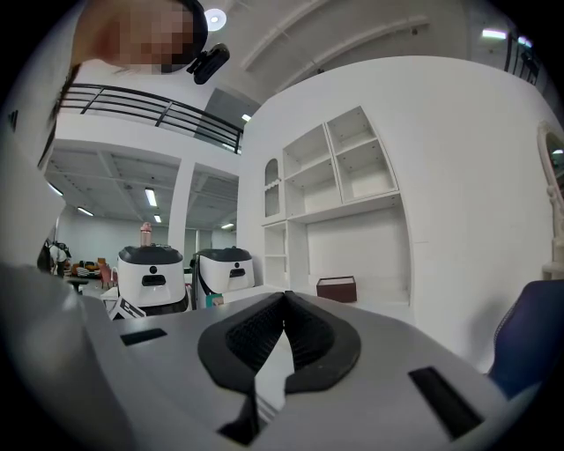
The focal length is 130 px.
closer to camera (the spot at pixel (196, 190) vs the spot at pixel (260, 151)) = spot at pixel (260, 151)
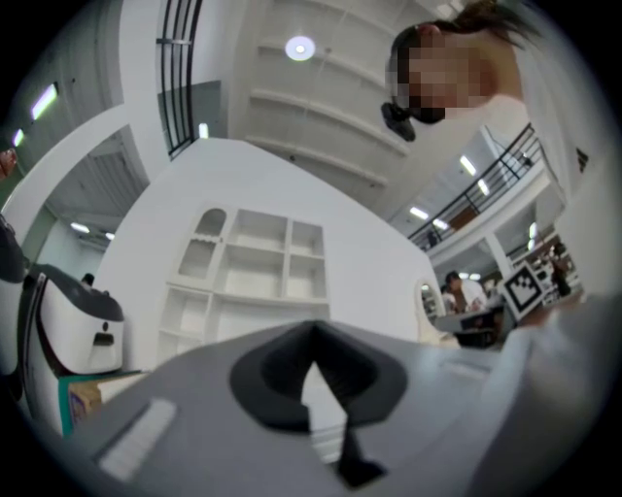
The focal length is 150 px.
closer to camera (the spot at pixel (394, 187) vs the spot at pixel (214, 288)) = spot at pixel (214, 288)
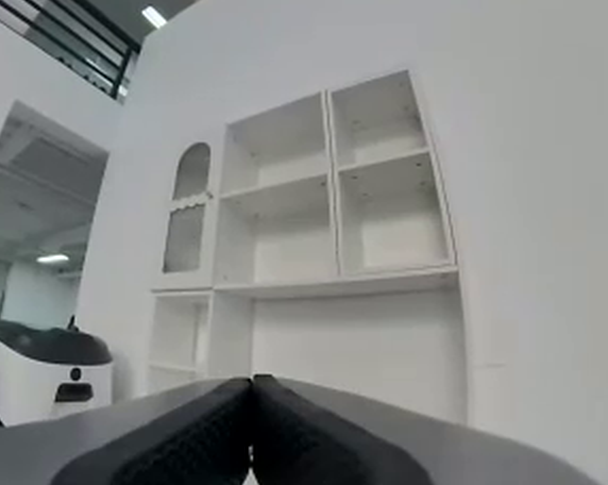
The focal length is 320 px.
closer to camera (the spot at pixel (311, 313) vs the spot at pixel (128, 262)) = spot at pixel (311, 313)
